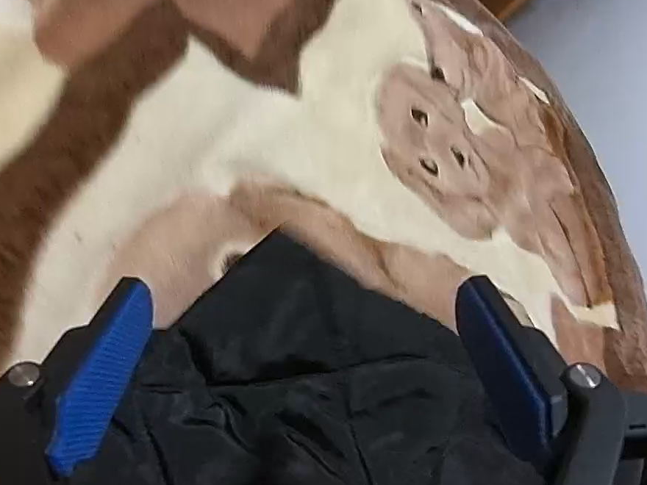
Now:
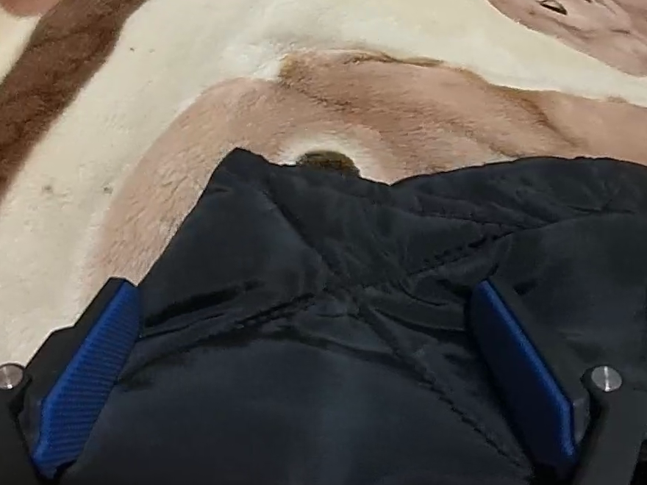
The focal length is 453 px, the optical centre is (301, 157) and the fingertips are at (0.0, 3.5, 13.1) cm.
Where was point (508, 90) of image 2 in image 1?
[367, 238]
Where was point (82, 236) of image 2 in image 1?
[94, 273]
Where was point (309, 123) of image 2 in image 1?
[240, 232]
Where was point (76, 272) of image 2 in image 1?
[92, 297]
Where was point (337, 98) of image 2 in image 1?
[260, 219]
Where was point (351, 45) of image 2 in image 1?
[277, 178]
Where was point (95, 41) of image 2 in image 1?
[111, 119]
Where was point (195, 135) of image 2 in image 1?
[174, 224]
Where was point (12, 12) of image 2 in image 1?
[45, 57]
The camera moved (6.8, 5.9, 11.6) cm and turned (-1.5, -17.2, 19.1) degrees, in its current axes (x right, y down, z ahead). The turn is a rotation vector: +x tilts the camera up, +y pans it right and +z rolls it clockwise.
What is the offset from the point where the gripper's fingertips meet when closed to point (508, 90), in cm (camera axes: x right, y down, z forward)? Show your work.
Match in image 1: (367, 238)
Lens distortion: too large to triangulate
Estimated depth ≈ 25.0 cm
Right of the camera ≈ 12.5 cm
Down from the camera ≈ -4.0 cm
Offset = (right, down, depth) - fingertips = (12.5, -4.0, 25.0) - (0.0, 3.5, 13.1) = (12.5, -7.5, 11.9) cm
Between the fingers? no
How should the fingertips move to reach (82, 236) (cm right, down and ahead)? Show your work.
Match in image 1: (94, 273)
Lens distortion: significant, but it mostly cancels in the depth
Corrected for the turn = (94, 273) rotated by (1.5, 17.2, -19.1) degrees = (283, 288)
Disparity in x = 283 - 82 = 201 px
Pixels from centre = 283 - 301 = -18 px
Depth = (focal length * move right - pixels from centre * move ahead) / disparity = (453 * 6.8 - (-18) * 11.6) / 201 = (3080.4 - (-208.8)) / 201 = 3289.2 / 201 = 16.4 cm
Right of the camera ≈ -8.7 cm
Down from the camera ≈ 3.2 cm
Offset = (right, down, depth) - fingertips = (-8.7, 3.2, 16.4) - (0.0, 3.5, 13.1) = (-8.7, -0.3, 3.3) cm
Between the fingers? no
